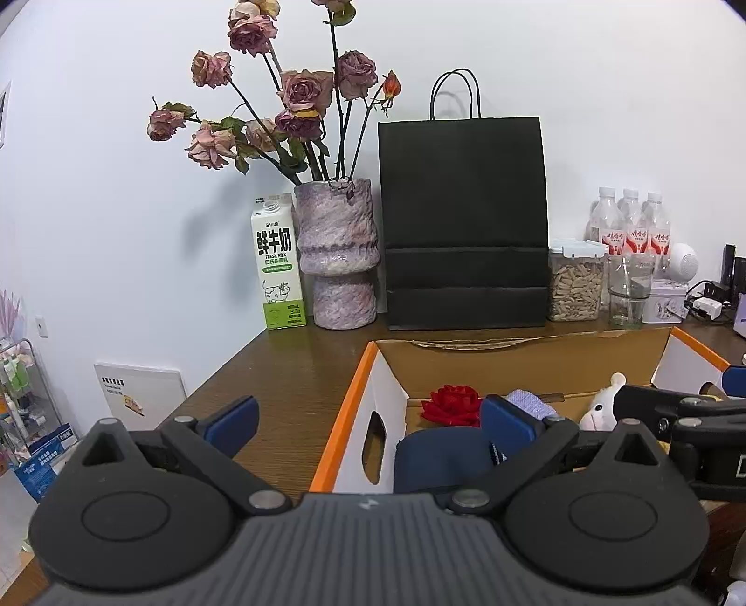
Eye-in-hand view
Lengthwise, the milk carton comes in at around 24 cm.
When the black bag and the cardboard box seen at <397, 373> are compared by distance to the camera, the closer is the cardboard box.
